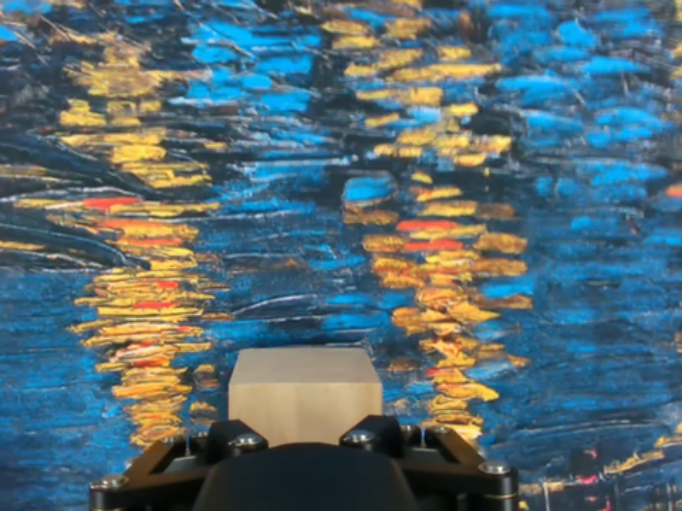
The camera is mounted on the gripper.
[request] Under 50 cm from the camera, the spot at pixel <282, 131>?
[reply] yes
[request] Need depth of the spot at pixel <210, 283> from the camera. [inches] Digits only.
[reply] 11.8
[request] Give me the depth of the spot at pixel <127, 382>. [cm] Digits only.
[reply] 30.2
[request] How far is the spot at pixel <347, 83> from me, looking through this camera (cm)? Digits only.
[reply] 29.2
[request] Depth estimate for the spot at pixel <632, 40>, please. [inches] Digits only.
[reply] 11.6
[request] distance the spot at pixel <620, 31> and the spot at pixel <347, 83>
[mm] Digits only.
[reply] 122
